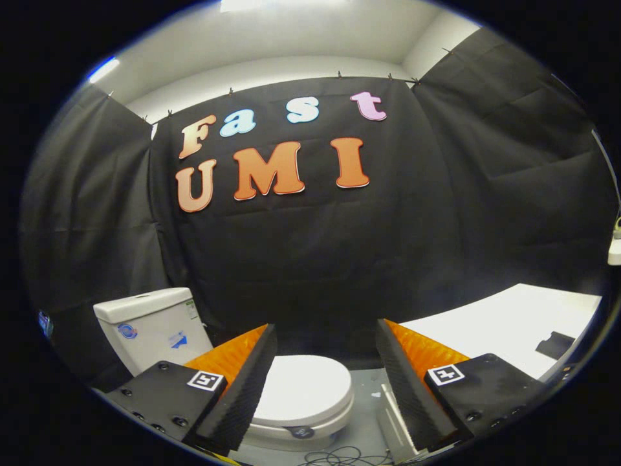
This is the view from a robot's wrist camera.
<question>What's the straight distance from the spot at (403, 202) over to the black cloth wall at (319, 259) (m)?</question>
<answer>0.598 m.</answer>
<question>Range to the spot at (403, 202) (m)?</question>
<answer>1.081 m.</answer>
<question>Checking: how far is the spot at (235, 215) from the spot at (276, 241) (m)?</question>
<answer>0.317 m.</answer>
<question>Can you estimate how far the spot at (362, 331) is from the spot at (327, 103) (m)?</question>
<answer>1.707 m.</answer>
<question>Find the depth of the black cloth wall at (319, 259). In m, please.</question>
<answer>1.141 m.</answer>
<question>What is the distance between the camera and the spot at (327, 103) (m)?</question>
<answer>1.143 m.</answer>
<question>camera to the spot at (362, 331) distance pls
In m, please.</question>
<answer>1.109 m.</answer>
